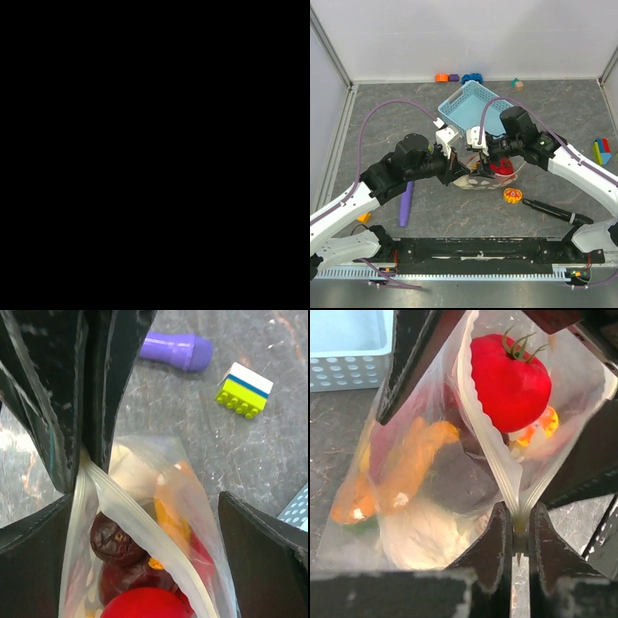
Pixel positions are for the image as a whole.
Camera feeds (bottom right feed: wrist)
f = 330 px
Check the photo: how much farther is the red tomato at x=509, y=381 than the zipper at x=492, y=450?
Depth difference is 7.7 centimetres.

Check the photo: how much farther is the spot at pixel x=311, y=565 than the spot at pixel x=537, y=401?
Depth difference is 10.4 centimetres.

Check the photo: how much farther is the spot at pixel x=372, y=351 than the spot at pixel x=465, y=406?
Depth difference is 14.9 centimetres.

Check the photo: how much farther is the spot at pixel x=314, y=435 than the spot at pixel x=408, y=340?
Depth difference is 25.8 centimetres.

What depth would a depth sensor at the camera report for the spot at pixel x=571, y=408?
It's about 40.5 centimetres away.

